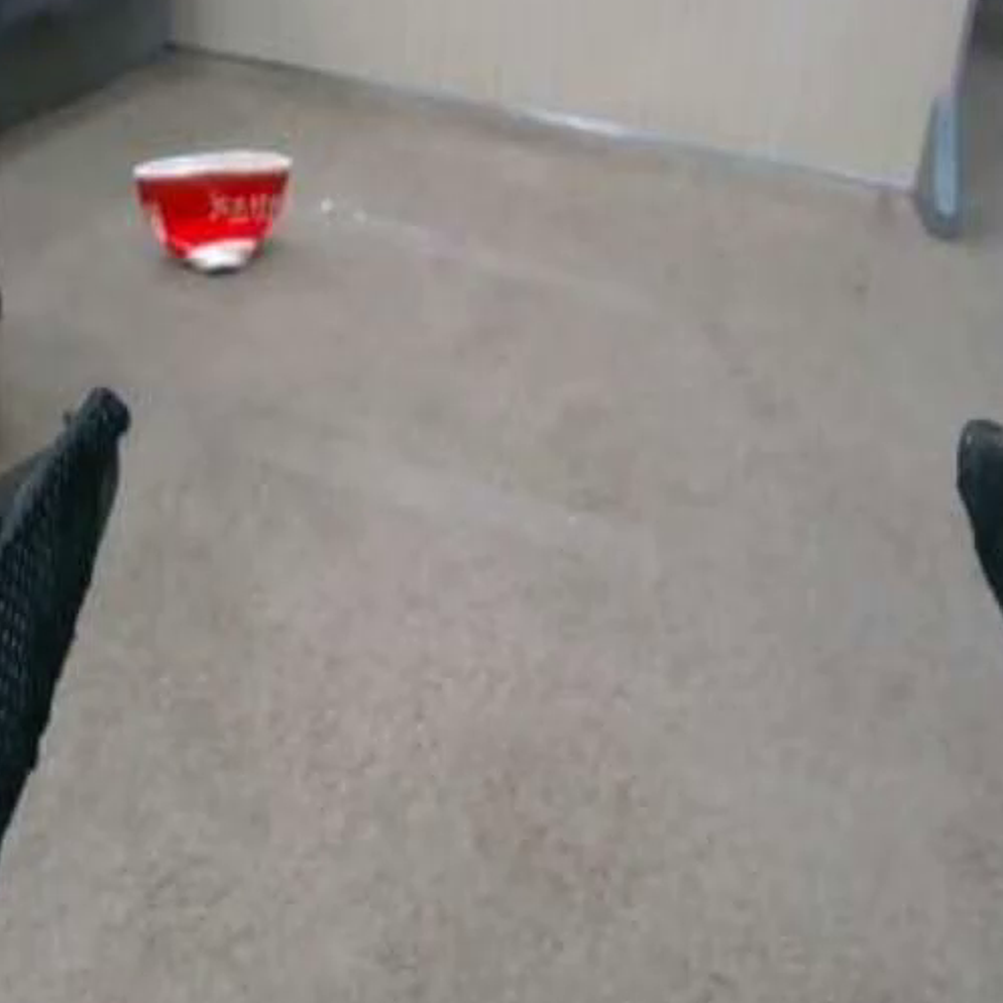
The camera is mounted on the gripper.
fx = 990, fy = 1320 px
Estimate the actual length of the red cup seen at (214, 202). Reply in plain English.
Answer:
My estimate is 0.133 metres.
